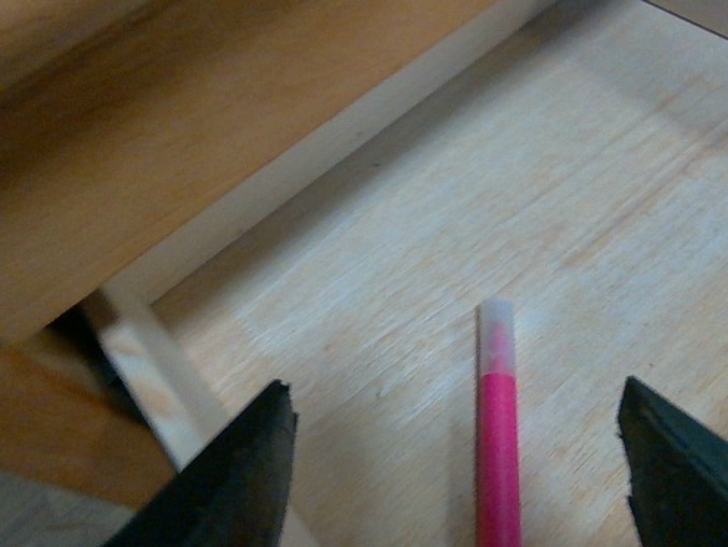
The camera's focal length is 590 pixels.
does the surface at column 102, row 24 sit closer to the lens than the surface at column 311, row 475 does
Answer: Yes.
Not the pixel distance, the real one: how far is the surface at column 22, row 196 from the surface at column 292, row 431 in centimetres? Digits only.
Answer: 9.0
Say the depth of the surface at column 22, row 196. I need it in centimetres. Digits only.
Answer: 14.1
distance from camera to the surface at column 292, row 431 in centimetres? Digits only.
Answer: 10.1
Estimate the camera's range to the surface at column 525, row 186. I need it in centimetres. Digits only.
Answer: 30.1
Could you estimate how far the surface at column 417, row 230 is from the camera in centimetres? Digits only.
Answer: 29.7
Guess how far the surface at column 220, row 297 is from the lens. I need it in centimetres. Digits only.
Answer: 28.8
